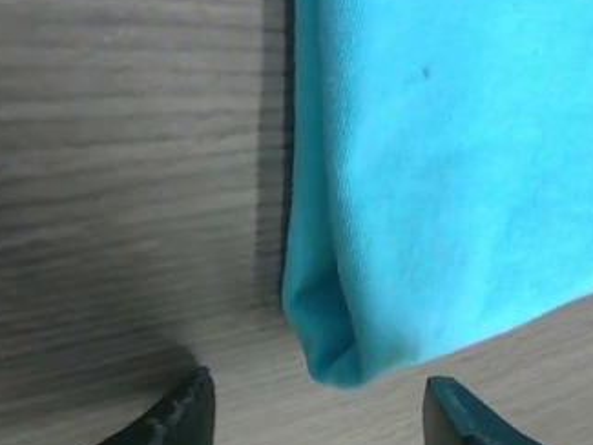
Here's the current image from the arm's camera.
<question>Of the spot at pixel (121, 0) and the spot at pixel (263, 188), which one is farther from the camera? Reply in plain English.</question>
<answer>The spot at pixel (263, 188) is the more distant one.</answer>
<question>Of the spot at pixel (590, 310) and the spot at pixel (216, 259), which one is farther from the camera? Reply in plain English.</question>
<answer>The spot at pixel (590, 310) is the more distant one.</answer>
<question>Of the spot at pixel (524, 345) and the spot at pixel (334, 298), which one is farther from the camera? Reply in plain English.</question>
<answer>The spot at pixel (524, 345) is the more distant one.</answer>
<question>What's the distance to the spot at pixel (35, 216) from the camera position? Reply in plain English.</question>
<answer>0.119 m.</answer>
